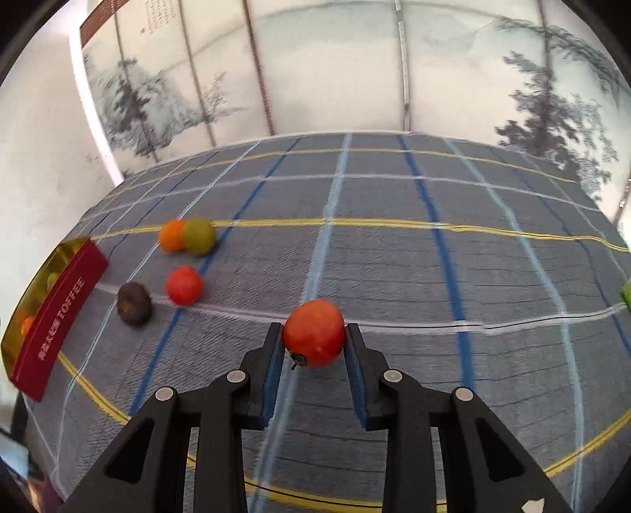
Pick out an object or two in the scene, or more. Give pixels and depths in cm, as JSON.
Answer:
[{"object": "red fruit", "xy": [184, 284], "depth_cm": 16.6}, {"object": "dark fruit", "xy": [135, 304], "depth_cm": 15.9}, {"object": "green fruit", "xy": [200, 235], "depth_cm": 20.4}, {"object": "red tomato", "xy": [314, 332], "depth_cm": 10.1}]

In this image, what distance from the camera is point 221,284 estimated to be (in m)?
0.19

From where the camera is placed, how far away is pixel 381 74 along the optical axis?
0.57 metres

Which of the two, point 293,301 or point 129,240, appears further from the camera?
point 129,240

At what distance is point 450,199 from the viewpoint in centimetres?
23.4

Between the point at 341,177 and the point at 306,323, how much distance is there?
24.2cm

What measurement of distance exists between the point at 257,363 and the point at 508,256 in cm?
21.8

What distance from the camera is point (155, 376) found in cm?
13.5

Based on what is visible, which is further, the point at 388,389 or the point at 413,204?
the point at 413,204

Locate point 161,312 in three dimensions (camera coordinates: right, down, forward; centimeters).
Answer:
(-13.0, 3.7, 17.6)

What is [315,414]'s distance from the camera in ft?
0.37

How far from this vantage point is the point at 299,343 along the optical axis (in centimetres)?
10.0

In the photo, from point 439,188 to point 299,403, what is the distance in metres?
0.27

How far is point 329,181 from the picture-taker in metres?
0.29

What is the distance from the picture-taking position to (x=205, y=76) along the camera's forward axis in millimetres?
769

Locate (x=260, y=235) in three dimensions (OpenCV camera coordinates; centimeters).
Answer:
(-5.2, -3.3, 23.0)

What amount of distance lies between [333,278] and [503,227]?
0.620ft

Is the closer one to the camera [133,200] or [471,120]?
[133,200]
